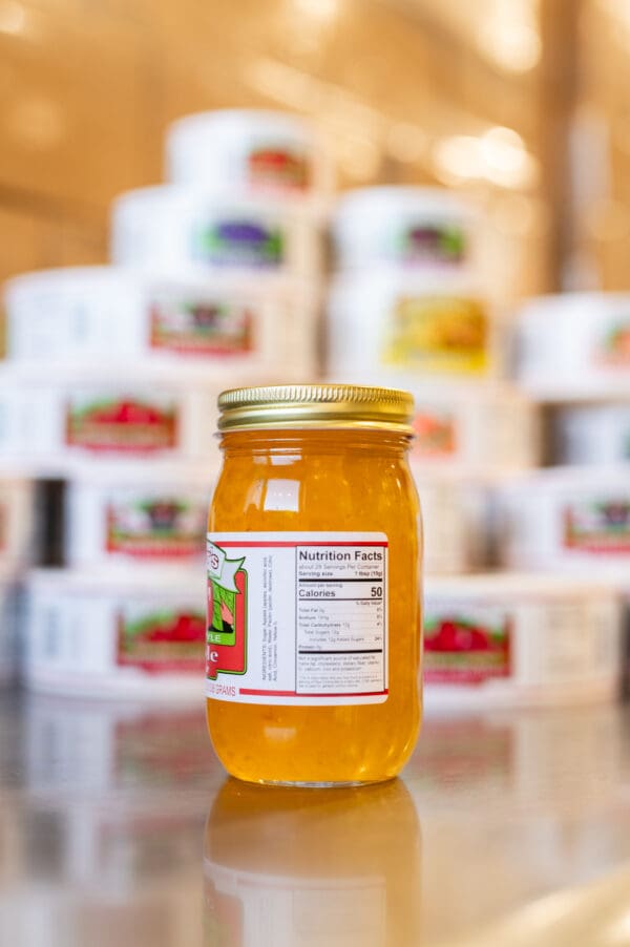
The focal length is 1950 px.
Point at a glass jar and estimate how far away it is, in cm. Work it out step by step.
Position in the image: (313, 587)
Endpoints: (313, 782), (316, 385)
Span in the image = sqrt((316 - 313)^2 + (782 - 385)^2) = 397 px
Actual span: about 14.1 cm
Depth = focal length * actual span / span in the image = 1950 * 14.1 / 397 = 69.3 cm
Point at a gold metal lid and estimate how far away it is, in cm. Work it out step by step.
Position in the image: (315, 407)
Endpoints: (218, 407), (412, 407)
Span in the image = 412 - 218 = 194 px
Actual span: about 6.9 cm
Depth = focal length * actual span / span in the image = 1950 * 6.9 / 194 = 69.4 cm
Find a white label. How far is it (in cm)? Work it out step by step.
Position in the image: (298, 618)
Endpoints: (208, 616), (386, 621)
Span in the image = sqrt((386 - 208)^2 + (621 - 616)^2) = 178 px
Actual span: about 6.3 cm
Depth = focal length * actual span / span in the image = 1950 * 6.3 / 178 = 69.0 cm
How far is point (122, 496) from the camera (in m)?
1.03
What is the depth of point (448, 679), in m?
0.97
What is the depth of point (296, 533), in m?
0.68
